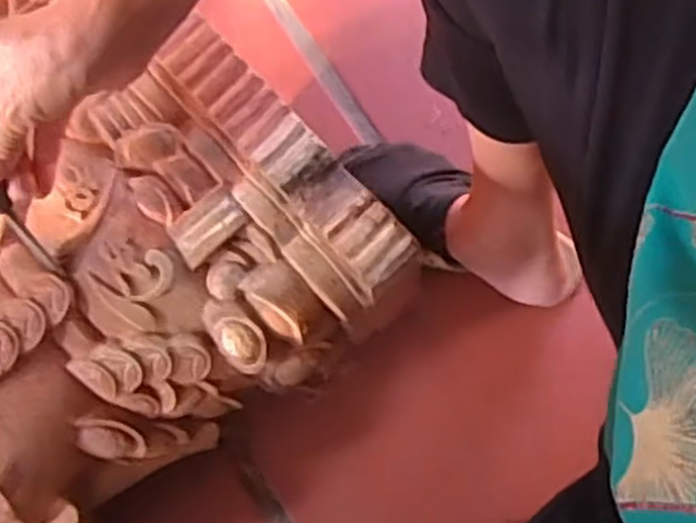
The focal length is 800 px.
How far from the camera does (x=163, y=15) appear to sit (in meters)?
0.406

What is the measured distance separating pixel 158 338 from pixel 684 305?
1.091 ft

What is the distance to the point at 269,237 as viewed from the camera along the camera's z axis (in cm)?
51.5

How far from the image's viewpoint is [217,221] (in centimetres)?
51.5

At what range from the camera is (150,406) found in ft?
1.764

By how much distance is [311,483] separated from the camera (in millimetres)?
668

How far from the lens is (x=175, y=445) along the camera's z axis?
57.4 cm

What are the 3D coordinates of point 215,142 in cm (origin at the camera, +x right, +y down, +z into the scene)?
(-8.6, -7.8, 52.9)

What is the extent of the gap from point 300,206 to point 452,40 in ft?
0.465

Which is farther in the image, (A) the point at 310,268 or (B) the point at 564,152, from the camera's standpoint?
(A) the point at 310,268

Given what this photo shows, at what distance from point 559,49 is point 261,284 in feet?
0.773

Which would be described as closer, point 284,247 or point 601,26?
point 601,26

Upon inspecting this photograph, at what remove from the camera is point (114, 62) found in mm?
407

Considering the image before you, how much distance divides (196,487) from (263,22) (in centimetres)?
43.1

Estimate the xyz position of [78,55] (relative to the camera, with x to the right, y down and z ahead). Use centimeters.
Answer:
(-13.1, -10.0, 39.7)

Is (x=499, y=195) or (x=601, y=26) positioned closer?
(x=601, y=26)

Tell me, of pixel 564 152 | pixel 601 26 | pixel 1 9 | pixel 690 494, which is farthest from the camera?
pixel 1 9

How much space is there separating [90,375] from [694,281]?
372mm

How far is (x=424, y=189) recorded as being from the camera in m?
0.674

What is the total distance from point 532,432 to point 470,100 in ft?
0.986

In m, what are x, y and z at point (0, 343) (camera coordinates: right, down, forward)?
(-0.214, 0.051, 0.508)

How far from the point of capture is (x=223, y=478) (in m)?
0.671

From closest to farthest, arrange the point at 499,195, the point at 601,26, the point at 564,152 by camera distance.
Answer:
the point at 601,26, the point at 564,152, the point at 499,195
